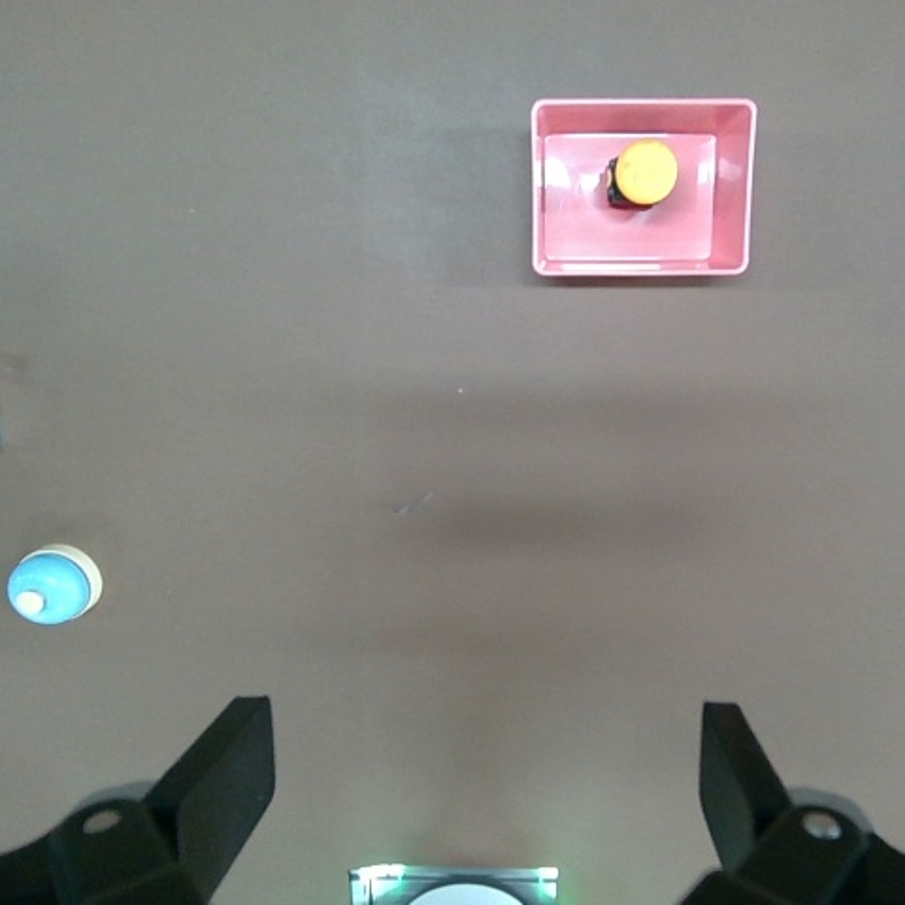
Compute the x-y correction (gripper frame, no approach) needed to point the gripper at the yellow button. (in inches)
3.2 right, 8.1 up
